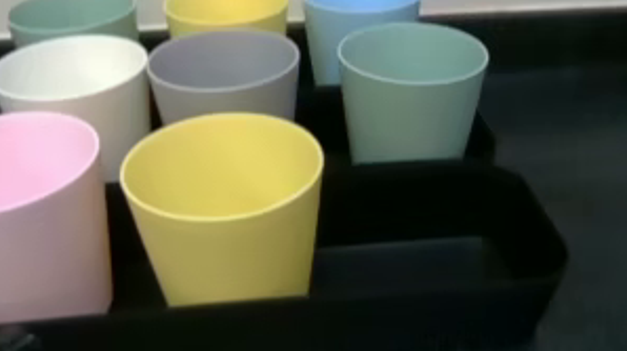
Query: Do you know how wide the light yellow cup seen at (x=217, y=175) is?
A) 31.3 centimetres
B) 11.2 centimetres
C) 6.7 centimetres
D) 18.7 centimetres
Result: C)
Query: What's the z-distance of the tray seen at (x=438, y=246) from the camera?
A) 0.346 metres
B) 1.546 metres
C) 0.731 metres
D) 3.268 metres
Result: A)
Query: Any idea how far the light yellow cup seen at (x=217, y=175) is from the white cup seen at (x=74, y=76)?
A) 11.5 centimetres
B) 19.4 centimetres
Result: A)
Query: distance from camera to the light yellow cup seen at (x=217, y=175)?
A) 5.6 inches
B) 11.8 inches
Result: B)
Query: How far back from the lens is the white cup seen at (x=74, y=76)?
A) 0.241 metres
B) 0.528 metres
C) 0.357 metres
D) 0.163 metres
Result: C)
